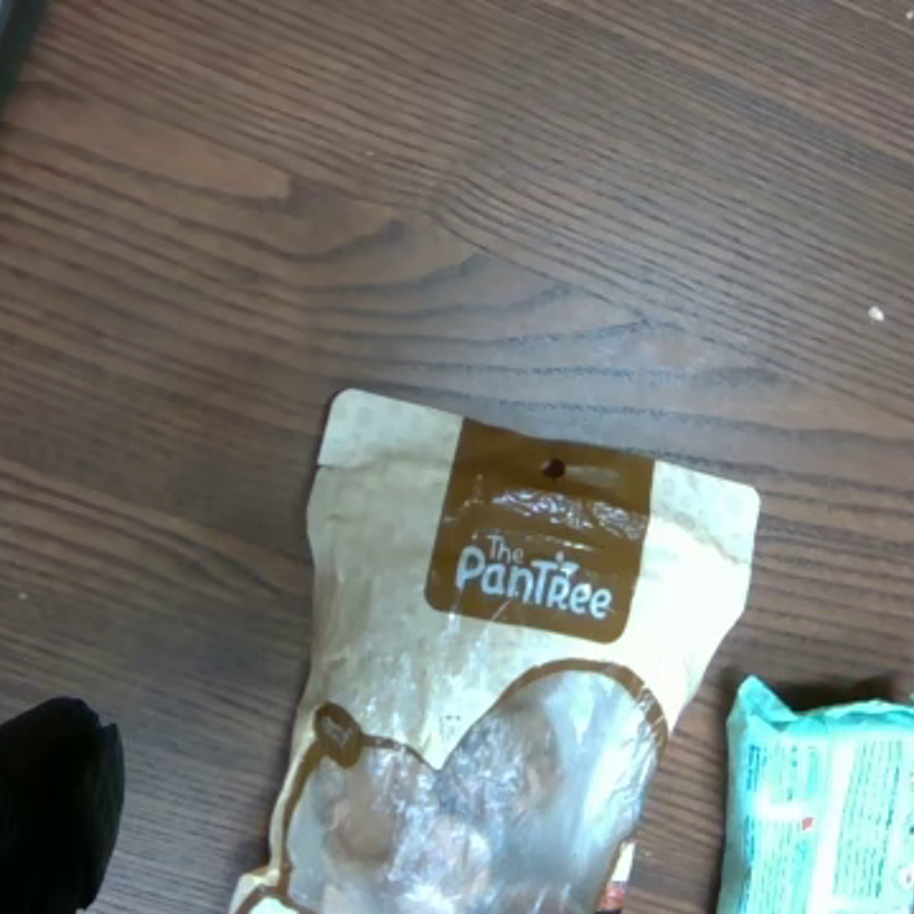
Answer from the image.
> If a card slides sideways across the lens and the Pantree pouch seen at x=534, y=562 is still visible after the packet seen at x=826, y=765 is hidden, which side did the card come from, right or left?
Right
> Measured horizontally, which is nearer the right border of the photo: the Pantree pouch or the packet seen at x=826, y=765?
The packet
